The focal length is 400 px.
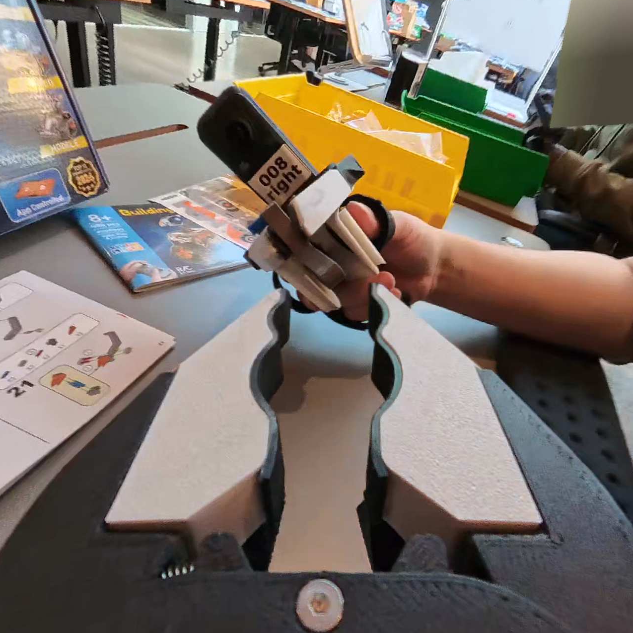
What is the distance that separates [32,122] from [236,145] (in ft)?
0.51

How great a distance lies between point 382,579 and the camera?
0.05m

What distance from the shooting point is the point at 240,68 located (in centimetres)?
419.3

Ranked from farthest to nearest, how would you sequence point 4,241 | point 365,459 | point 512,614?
point 4,241, point 365,459, point 512,614

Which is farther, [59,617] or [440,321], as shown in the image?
[440,321]

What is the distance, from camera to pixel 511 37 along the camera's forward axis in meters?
3.01

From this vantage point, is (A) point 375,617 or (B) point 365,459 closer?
(A) point 375,617

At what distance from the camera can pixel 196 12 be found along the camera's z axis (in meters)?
2.29

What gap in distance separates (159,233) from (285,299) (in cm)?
29.4

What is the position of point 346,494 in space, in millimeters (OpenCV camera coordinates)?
(18, 103, 227)

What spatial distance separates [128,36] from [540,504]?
5392mm

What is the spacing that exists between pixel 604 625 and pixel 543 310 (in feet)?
1.07

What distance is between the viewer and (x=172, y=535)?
6.3 centimetres

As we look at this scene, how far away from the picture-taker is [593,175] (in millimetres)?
835

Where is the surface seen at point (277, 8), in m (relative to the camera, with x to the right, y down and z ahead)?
(-0.371, -3.027, 4.055)

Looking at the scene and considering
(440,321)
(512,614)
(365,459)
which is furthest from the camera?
(440,321)

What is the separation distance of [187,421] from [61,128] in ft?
1.12

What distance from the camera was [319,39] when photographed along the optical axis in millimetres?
4313

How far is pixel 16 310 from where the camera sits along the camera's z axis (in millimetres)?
269

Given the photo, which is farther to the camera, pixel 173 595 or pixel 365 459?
pixel 365 459

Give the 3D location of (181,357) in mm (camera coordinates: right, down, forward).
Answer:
(-91, 28, 275)

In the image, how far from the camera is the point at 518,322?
343 mm

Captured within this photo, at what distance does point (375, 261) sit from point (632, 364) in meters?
2.13
